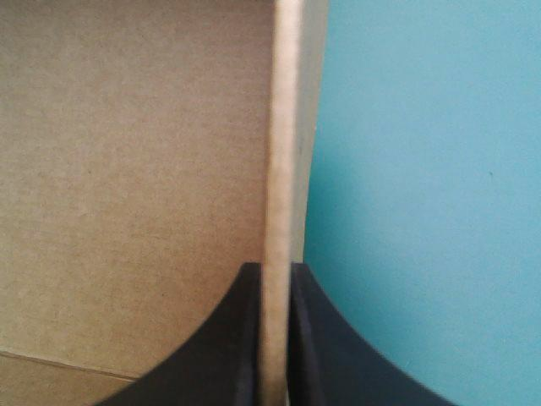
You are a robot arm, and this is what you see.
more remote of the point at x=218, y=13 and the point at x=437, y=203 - the point at x=437, y=203
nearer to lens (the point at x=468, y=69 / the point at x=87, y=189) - the point at x=87, y=189
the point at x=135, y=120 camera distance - 16 cm
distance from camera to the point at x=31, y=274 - 17 cm
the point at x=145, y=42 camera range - 16 cm
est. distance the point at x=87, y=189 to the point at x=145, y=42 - 6 cm
